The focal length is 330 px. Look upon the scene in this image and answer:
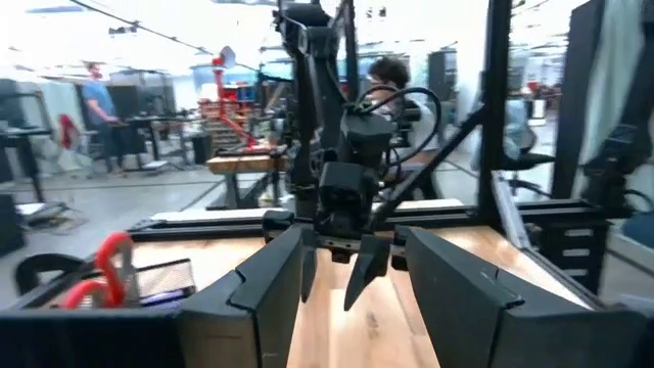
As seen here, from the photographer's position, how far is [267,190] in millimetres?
2631

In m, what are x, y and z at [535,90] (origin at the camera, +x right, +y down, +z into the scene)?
(2.600, -1.209, 4.121)

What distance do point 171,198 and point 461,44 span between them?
4.040 metres

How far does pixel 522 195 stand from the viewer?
3199 millimetres

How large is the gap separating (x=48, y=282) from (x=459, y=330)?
629mm

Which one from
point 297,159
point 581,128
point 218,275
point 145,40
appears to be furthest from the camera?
point 145,40

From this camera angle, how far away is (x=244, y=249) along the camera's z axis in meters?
0.611

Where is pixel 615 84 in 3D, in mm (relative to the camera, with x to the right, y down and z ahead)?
(1969, -703, 2248)

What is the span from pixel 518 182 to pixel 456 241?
10.573 feet

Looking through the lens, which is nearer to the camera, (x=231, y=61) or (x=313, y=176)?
(x=313, y=176)

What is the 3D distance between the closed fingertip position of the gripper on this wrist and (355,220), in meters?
0.255

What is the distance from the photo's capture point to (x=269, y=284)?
2.64 inches

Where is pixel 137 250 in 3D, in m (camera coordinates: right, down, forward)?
(-0.369, 0.124, 0.633)

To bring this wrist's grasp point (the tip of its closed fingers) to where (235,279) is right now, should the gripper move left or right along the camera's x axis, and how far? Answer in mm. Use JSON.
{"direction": "left", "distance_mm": 30}

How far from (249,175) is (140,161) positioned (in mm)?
4060

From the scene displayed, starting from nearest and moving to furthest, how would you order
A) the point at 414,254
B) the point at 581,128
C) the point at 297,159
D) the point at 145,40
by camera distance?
the point at 414,254 → the point at 297,159 → the point at 581,128 → the point at 145,40

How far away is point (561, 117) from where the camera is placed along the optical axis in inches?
108.24

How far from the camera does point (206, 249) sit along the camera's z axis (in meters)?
0.621

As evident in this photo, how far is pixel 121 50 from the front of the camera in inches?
183.79

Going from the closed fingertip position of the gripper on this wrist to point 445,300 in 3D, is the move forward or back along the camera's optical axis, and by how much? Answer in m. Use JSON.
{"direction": "back", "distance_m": 0.030}

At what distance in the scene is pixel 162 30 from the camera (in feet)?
15.401

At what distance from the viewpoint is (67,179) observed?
15.230 feet

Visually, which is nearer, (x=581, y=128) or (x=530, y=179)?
(x=581, y=128)

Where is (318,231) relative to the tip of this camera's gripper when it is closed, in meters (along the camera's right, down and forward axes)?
(-0.022, 0.031, 0.258)

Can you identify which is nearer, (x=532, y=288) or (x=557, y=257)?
(x=532, y=288)

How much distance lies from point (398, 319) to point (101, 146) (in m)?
5.793

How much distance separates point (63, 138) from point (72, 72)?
0.930 meters
